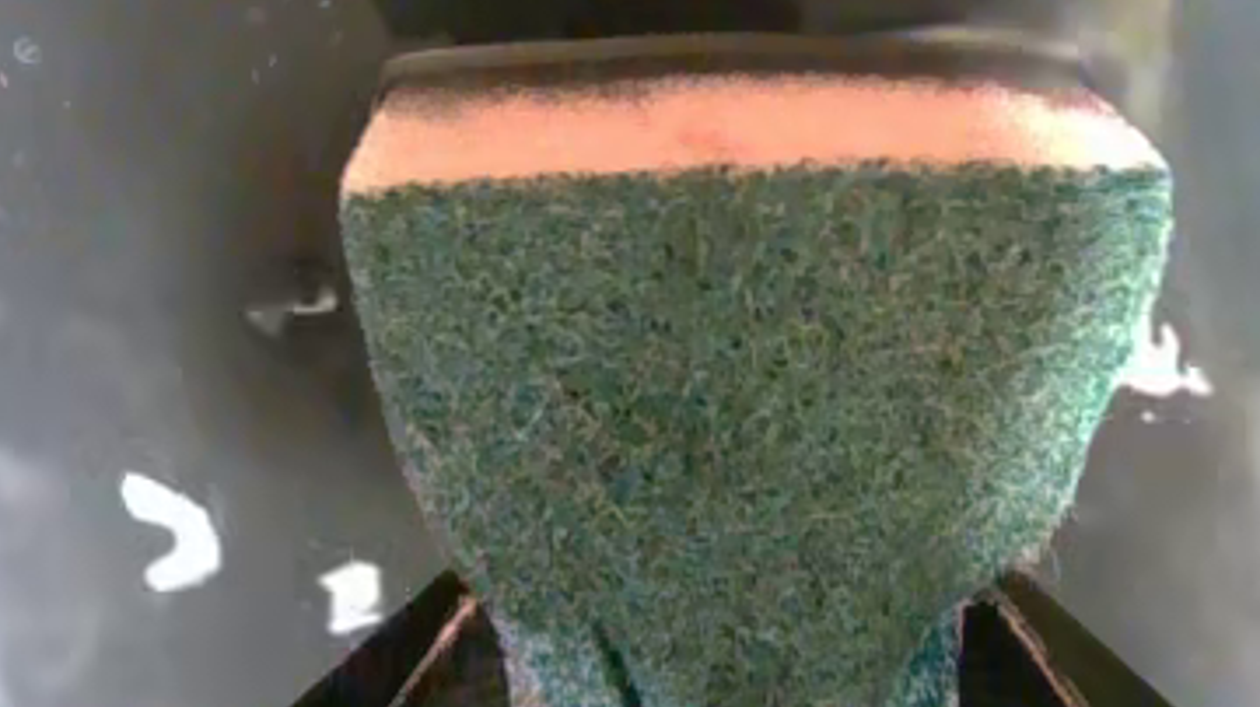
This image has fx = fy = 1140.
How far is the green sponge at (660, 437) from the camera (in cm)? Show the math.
Physical size ~ 4.9 cm
Edge pixels: (393, 437), (1090, 437)
Size in pixels = 1090 - 393 = 697 px
Depth = focal length * physical size / size in pixels = 1140 * 4.9 / 697 = 8.0 cm
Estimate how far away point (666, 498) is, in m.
0.079
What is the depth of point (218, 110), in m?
0.091
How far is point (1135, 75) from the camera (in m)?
0.099
